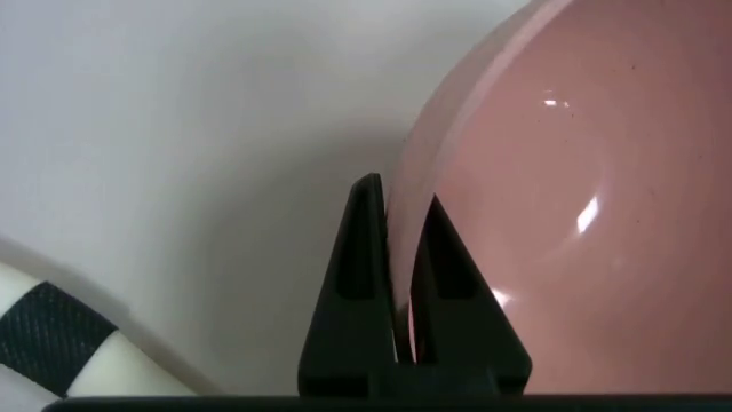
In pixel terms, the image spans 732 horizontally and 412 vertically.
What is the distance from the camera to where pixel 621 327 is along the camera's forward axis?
0.150 metres

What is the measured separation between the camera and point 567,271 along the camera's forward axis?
0.156 meters

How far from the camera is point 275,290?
0.511 ft

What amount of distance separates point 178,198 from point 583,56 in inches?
6.13

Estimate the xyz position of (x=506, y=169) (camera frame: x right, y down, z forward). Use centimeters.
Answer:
(5.3, -1.6, 13.9)

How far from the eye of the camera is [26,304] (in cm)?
12.1

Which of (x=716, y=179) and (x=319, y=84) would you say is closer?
(x=716, y=179)

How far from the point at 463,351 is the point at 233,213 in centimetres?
11.9

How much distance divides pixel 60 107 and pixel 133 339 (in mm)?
96

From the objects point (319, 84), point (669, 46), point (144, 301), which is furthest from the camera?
point (319, 84)

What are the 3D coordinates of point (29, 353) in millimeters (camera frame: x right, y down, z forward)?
(-107, 45, 119)

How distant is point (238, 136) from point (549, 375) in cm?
15.9

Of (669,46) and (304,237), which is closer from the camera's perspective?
(669,46)

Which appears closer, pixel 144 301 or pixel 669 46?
pixel 669 46

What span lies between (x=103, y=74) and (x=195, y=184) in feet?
0.193

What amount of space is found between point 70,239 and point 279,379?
96 millimetres

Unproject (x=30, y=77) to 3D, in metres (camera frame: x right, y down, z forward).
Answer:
(-0.131, -0.053, 0.146)

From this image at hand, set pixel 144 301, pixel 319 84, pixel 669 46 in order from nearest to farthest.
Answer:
pixel 669 46, pixel 144 301, pixel 319 84

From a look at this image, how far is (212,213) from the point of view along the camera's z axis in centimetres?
15.4

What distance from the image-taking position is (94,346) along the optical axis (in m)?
0.124

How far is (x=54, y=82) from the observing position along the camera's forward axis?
14.8cm

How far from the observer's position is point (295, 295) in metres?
0.157

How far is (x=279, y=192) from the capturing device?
0.536 feet
